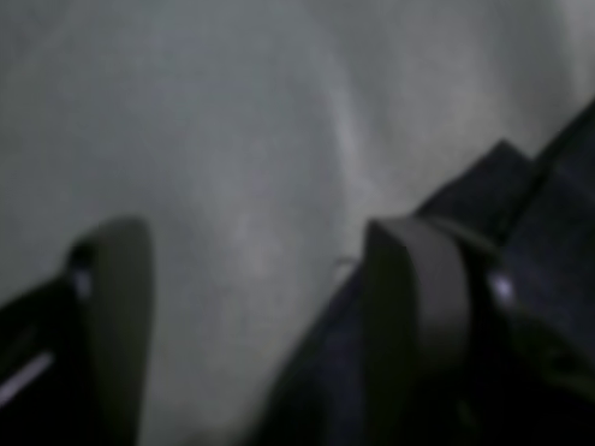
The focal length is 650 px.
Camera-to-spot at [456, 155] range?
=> The spot at [456, 155] sits about 19.6 cm away.
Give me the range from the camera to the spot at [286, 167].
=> 18.6 cm or so.
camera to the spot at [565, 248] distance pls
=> 18.4 cm, roughly.
